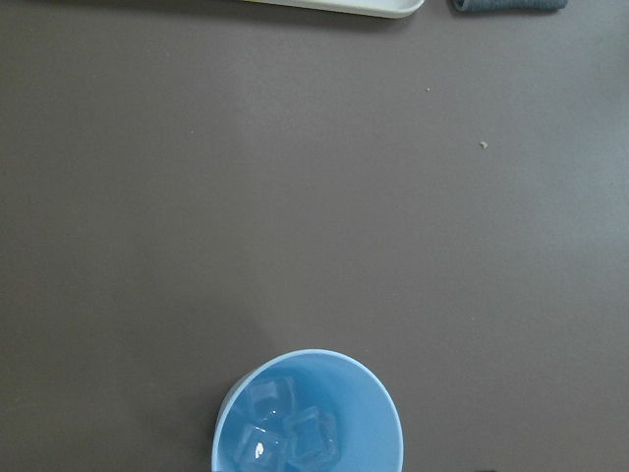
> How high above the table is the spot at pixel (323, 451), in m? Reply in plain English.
Relative to the table, the height of the spot at pixel (323, 451) is 0.02 m.
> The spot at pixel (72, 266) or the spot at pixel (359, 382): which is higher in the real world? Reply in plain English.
The one that's higher is the spot at pixel (359, 382).
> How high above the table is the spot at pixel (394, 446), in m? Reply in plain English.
Measured up from the table, the spot at pixel (394, 446) is at 0.08 m.
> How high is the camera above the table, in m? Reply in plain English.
The camera is 0.26 m above the table.
